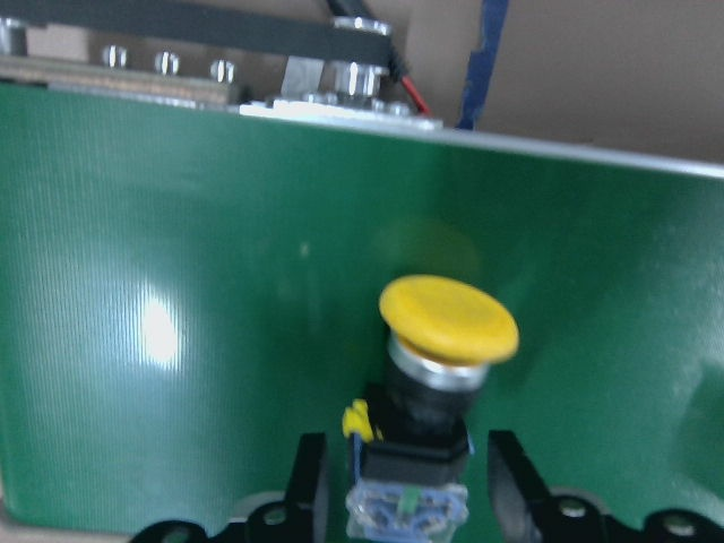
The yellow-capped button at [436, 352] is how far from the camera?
14.4 centimeters
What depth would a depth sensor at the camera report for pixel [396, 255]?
15.6 centimeters
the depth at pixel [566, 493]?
12.6 centimeters
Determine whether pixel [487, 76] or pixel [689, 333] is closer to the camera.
pixel [689, 333]
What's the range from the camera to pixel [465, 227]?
15.4 centimeters
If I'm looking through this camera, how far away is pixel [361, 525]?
16.1 centimeters
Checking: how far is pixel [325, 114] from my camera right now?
14.2 centimeters
